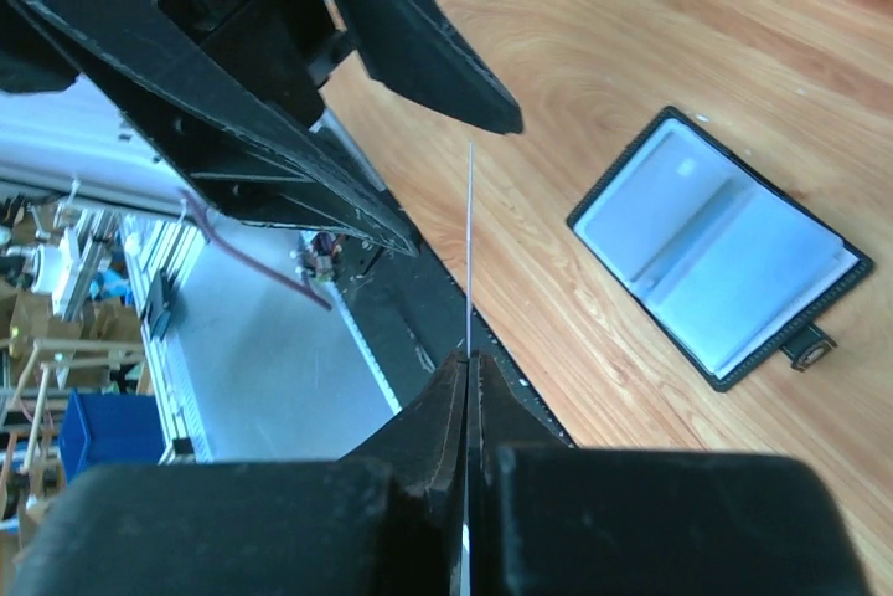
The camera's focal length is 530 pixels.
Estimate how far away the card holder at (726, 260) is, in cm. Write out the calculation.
True size ~ 17.2 cm
Edges: (609, 170), (825, 351)
Size in the image = sqrt((825 - 609)**2 + (351 - 170)**2) = 282 px
Distance = focal length * true size / size in the image = 530 * 17.2 / 282 = 32.3 cm
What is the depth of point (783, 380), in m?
0.289
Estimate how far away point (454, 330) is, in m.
0.454
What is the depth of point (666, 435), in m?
0.328
